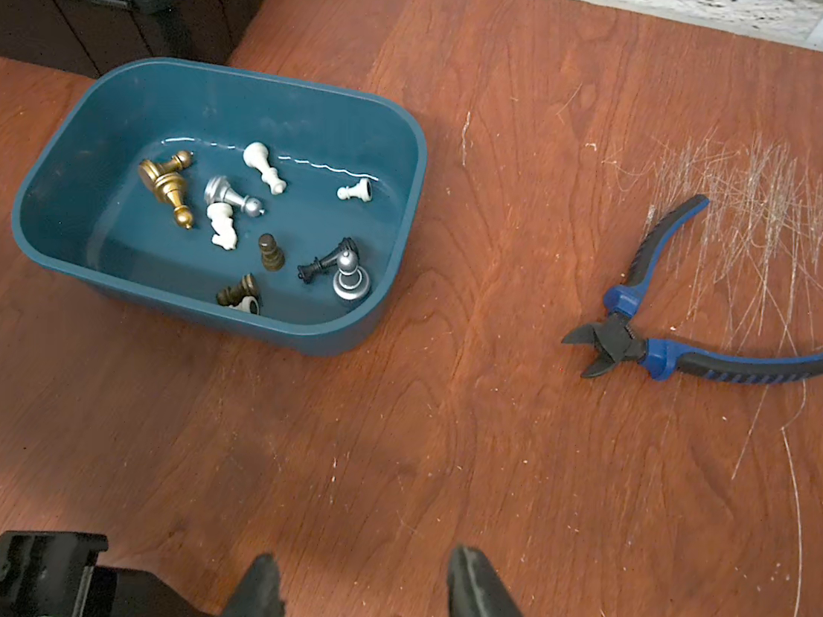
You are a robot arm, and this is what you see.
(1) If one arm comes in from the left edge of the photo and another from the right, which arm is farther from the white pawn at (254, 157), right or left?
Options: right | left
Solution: right
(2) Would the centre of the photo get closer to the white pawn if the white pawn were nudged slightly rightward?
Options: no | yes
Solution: yes
